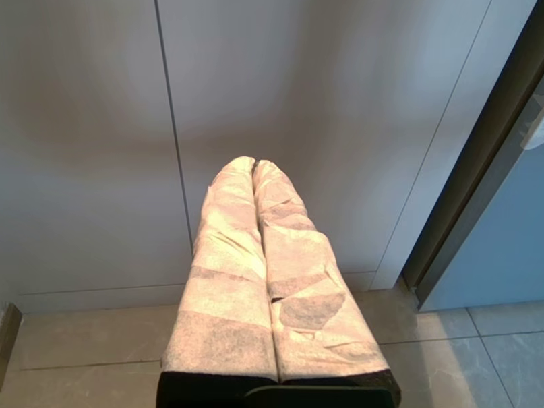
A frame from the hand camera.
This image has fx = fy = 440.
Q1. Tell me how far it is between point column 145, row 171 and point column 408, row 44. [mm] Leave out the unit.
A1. 468

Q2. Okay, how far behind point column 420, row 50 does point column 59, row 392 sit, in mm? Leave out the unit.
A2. 298

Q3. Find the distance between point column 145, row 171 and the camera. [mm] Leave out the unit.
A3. 774

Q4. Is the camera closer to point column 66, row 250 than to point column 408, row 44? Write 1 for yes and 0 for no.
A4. 0

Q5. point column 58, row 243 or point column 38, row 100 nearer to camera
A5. point column 38, row 100

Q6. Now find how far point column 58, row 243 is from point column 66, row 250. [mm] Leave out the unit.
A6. 31

